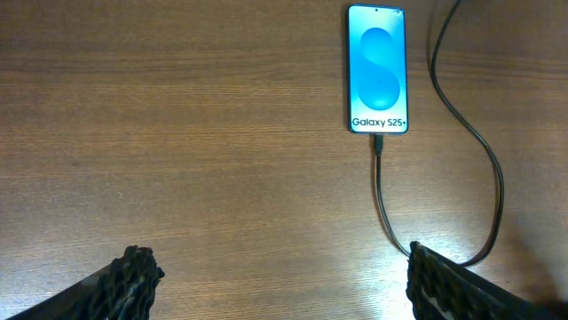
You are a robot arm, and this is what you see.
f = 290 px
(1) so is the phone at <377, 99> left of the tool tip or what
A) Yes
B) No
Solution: B) No
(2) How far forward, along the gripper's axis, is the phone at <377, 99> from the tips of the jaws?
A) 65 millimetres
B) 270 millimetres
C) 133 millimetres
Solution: B) 270 millimetres
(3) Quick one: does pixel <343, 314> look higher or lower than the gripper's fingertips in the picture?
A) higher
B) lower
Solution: B) lower
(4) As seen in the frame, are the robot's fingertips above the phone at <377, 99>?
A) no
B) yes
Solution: A) no
